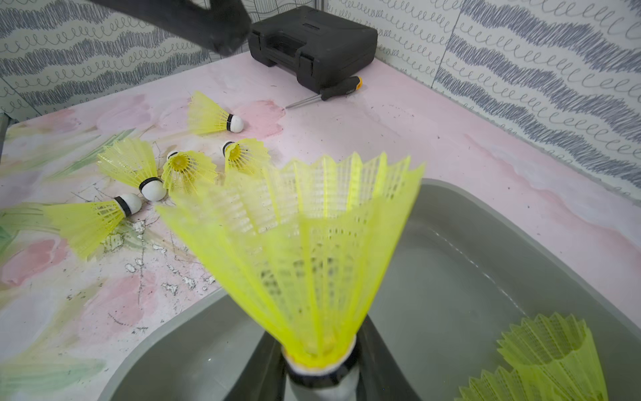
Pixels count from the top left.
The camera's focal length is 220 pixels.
Q1. Which side edge, left or right, would the neon-yellow shuttlecock at (x=548, y=348) leave the frame through if it took the longest horizontal path out?
[A] right [B] left
A1. B

Q2. If the picture loses rows of pixels from its bottom, does the near-end shuttlecock at (x=245, y=153) outlast the neon-yellow shuttlecock at (x=548, y=348)?
[A] no [B] yes
A2. B

Q3. To move the view from the near-end shuttlecock at (x=245, y=153) over to the neon-yellow shuttlecock at (x=548, y=348), should the frame pan left or right?
[A] left [B] right
A3. B

Q4. Trimming the image from the top edge downward, which of the near-end shuttlecock at (x=245, y=153) or the neon-yellow shuttlecock at (x=548, y=348) stays visible longer?
[A] the near-end shuttlecock [B] the neon-yellow shuttlecock
A4. B

